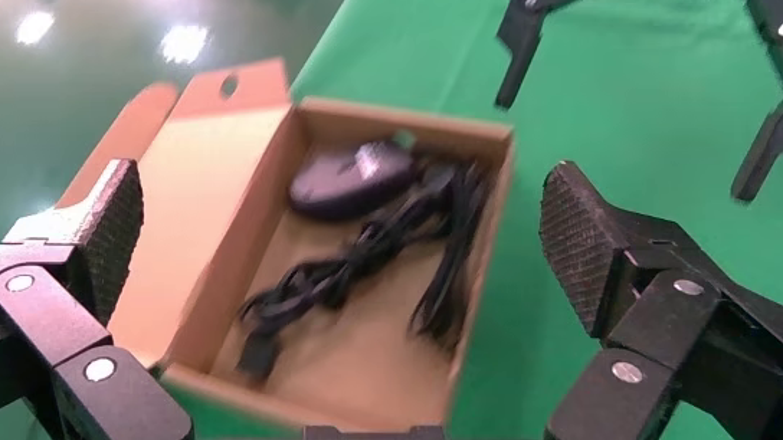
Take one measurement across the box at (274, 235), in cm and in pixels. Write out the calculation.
Real span ≈ 25.4 cm
Endpoints: (226, 403), (315, 98)
Span in the image = √((315 - 226)² + (403 - 98)²) = 318 px
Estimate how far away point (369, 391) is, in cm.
42.8
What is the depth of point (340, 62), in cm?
63.3
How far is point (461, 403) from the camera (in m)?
0.410
